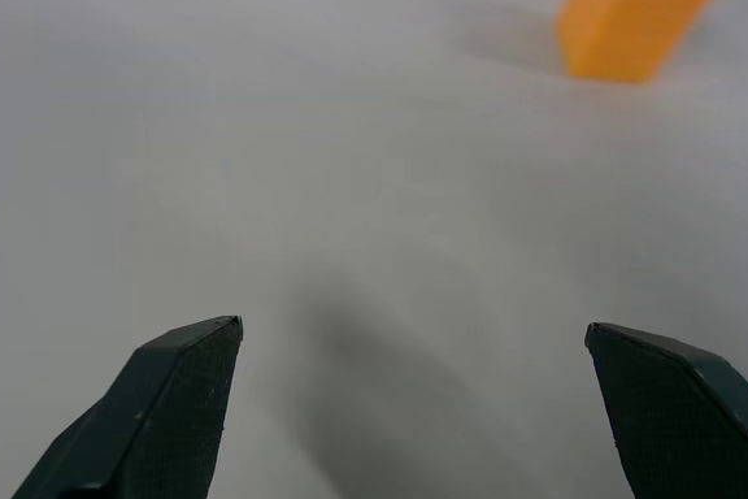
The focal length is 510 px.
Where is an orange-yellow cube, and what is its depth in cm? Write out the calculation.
Position in the image: (617, 37)
Opposite edges: (560, 37), (681, 37)
Size in pixels = 681 - 560 = 121 px
True size ~ 4.2 cm
Depth = focal length * true size / size in pixels = 510 * 4.2 / 121 = 17.7 cm
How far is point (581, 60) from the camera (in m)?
0.19
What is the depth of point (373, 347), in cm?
13.0
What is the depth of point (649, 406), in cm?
7.9
